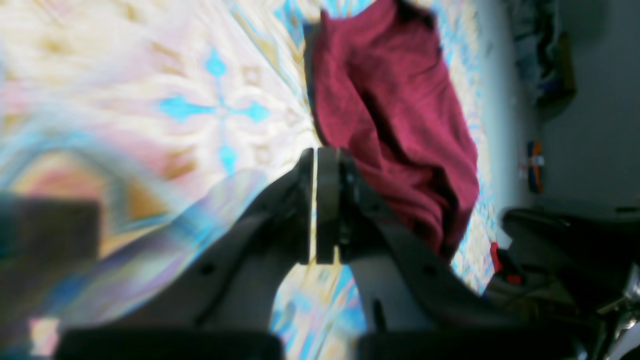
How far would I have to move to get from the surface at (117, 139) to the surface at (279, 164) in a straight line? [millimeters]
73 millimeters
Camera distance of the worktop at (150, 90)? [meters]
0.107 meters
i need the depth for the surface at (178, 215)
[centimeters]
11.1 centimeters
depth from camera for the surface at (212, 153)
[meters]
0.123 meters
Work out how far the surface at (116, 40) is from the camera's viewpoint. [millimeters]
100 millimeters
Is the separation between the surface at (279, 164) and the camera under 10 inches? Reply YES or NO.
YES
